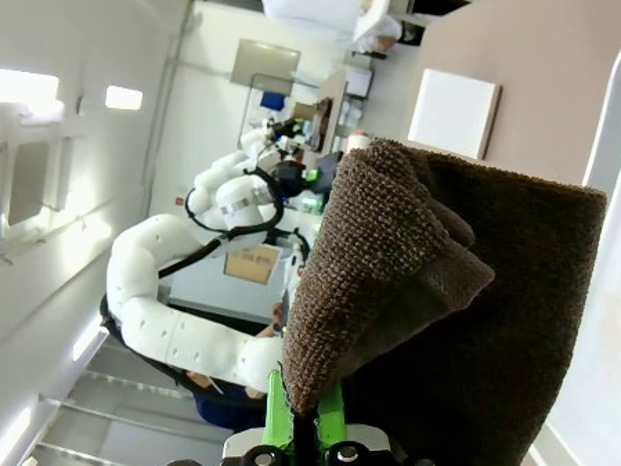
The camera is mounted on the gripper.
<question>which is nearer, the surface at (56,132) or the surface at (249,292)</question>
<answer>The surface at (56,132).</answer>
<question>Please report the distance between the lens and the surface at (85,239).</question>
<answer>Roughly 4.16 m.</answer>
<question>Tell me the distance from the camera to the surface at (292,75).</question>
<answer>Roughly 6.20 m.</answer>
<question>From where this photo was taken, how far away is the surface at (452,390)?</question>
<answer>Roughly 0.15 m.</answer>
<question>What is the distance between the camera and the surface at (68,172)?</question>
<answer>Roughly 3.47 m.</answer>
